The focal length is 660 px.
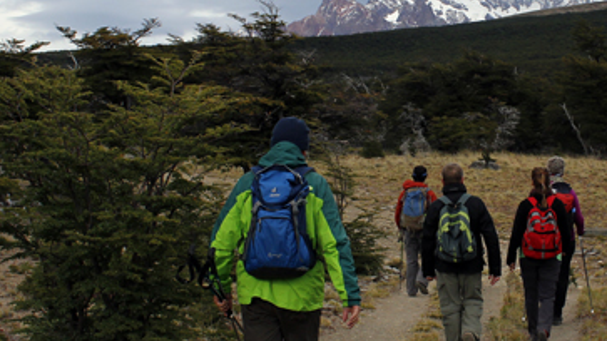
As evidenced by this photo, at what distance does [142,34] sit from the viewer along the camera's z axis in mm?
16634

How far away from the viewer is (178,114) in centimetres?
520

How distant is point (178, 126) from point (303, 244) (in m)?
1.52

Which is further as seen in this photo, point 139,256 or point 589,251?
point 589,251

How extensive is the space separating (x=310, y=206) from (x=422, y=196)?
5740 millimetres

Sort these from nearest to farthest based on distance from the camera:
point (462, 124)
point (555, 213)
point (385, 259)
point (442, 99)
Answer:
point (555, 213) < point (385, 259) < point (462, 124) < point (442, 99)

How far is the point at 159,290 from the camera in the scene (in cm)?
495

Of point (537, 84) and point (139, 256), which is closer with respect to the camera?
point (139, 256)

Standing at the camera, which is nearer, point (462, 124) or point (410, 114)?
point (462, 124)

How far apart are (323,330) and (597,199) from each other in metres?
15.4

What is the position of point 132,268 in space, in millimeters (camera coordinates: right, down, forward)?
(-1093, 649, 4808)

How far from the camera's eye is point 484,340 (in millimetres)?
8095

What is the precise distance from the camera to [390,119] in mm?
40712

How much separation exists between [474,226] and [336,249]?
2.92 metres

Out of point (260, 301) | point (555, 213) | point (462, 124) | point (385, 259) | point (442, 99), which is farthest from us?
point (442, 99)

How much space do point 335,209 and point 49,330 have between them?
2120mm

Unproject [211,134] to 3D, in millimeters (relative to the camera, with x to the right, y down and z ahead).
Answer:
(-669, -282, 5358)

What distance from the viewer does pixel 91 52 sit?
54.4 ft

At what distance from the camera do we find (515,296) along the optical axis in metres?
10.2

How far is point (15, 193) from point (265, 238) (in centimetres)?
183

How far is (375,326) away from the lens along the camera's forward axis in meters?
9.11

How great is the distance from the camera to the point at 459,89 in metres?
39.7

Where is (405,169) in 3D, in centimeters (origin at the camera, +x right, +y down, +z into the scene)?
(440, -3, 2809)
